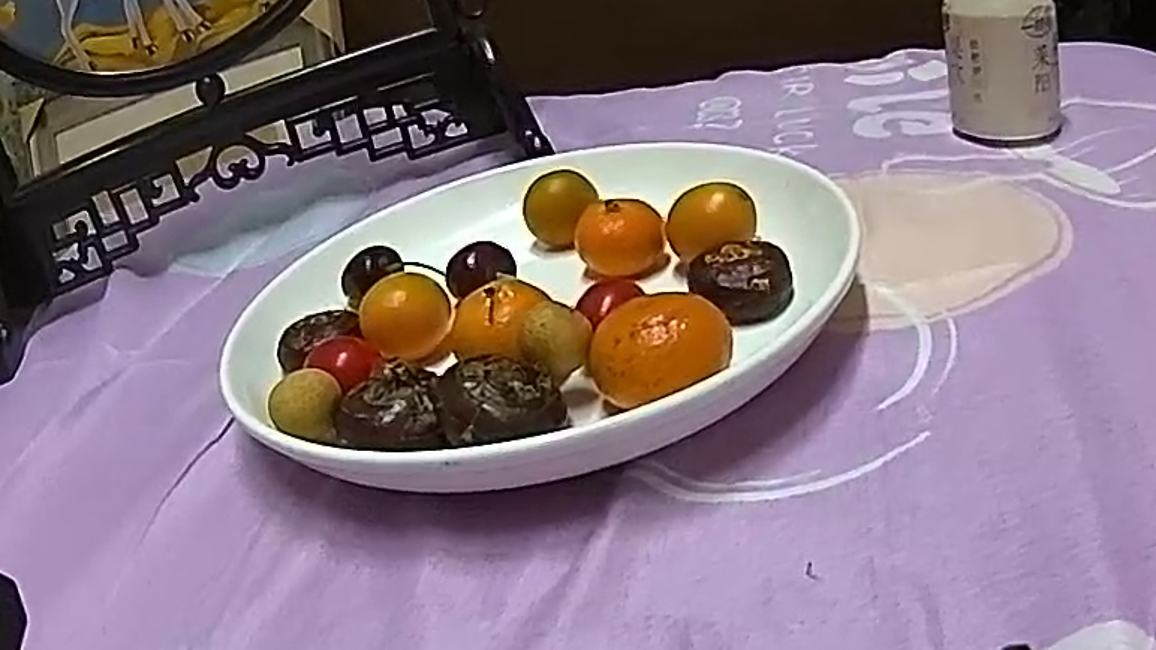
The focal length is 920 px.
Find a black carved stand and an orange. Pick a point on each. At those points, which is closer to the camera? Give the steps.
Black carved stand: at (420, 95), depth: about 57.3 cm
Orange: at (661, 345), depth: about 28.1 cm
Depths: 28.1 < 57.3
Answer: orange
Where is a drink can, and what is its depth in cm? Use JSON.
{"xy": [1002, 12], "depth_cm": 41.8}
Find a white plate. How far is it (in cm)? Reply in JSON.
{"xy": [803, 208], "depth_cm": 37.3}
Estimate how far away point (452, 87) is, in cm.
57.5
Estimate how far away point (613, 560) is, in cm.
25.7
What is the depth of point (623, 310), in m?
0.296
